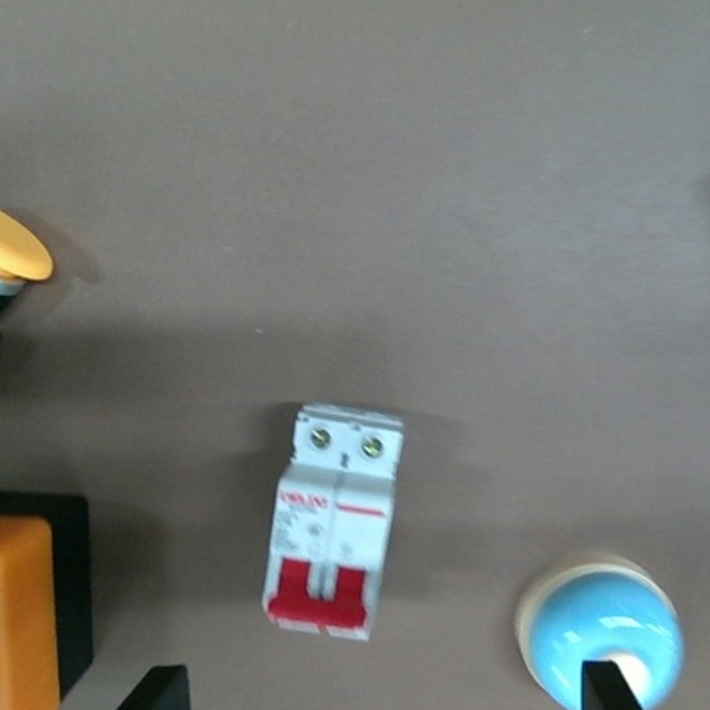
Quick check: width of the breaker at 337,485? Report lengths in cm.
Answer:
3.6 centimeters.
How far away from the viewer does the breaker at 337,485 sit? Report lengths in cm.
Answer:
22.1 centimeters.
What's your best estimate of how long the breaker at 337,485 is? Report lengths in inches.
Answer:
2.9 inches.
